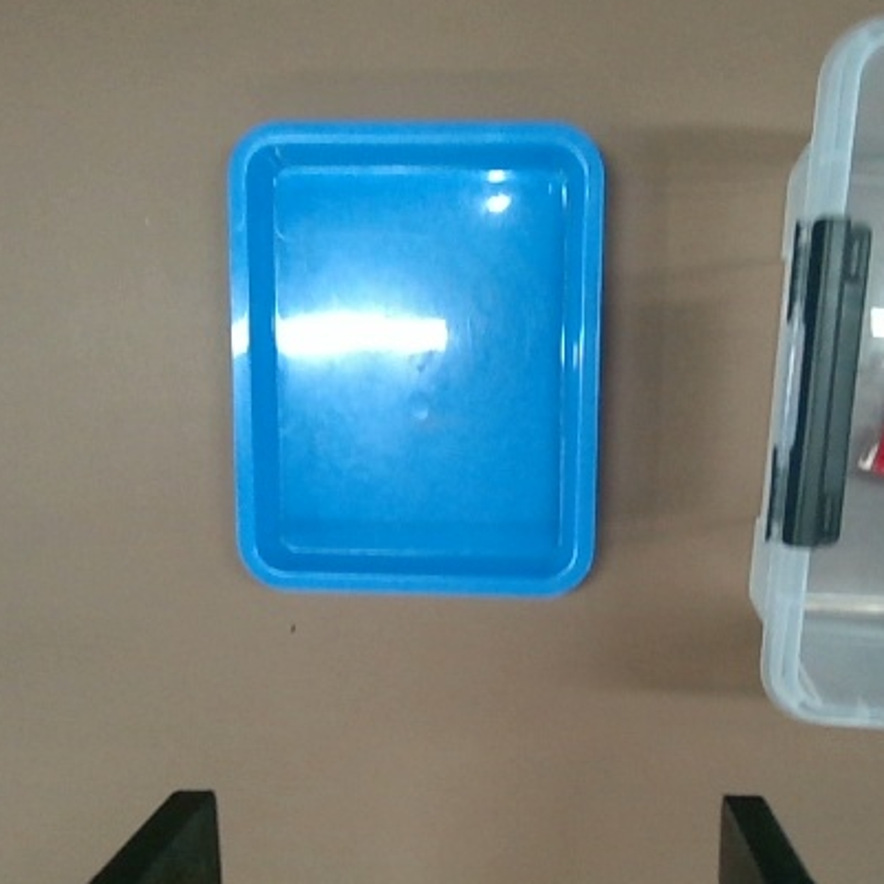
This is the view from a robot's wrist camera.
Operator: With the gripper opened to 40 centimetres, will the lid @ (x=415, y=261) fit between the fingers?
(A) No (B) Yes
Robot: B
Operator: Looking at this photo, what's the depth of the lid @ (x=415, y=261)?
(A) 29.6 centimetres (B) 62.5 centimetres
Robot: B
